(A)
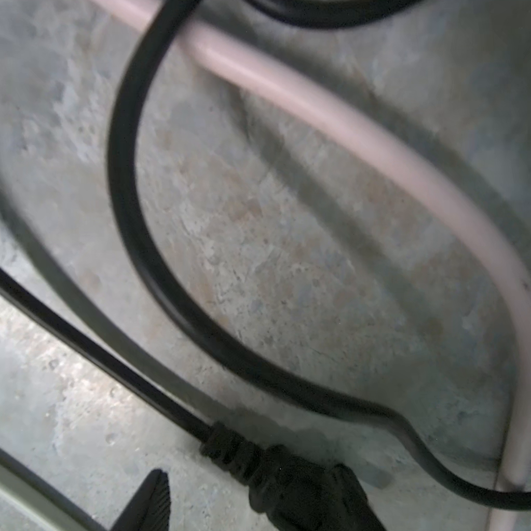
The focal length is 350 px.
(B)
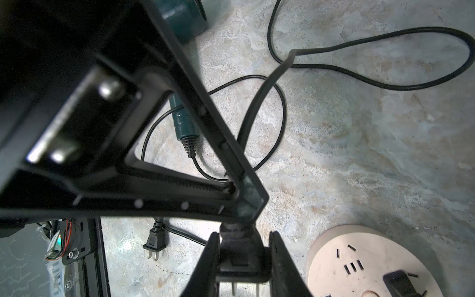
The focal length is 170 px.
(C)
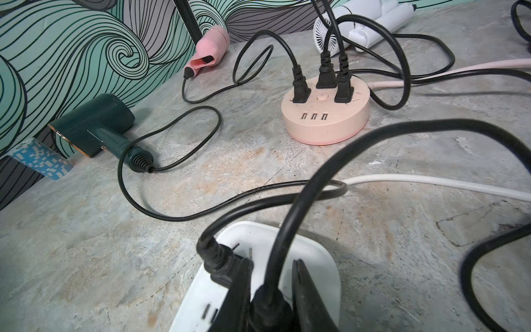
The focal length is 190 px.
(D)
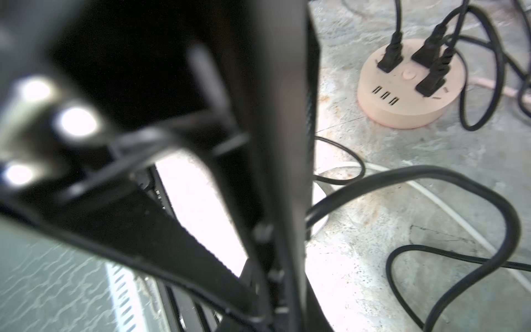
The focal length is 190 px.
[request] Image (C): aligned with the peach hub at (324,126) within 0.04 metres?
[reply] no
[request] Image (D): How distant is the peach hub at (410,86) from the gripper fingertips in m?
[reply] 0.248
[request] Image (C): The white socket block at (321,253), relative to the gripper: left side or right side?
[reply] right
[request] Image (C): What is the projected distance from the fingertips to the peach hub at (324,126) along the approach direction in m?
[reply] 0.137
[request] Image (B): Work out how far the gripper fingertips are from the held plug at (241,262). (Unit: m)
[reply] 0.016
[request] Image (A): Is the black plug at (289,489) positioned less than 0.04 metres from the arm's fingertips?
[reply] yes
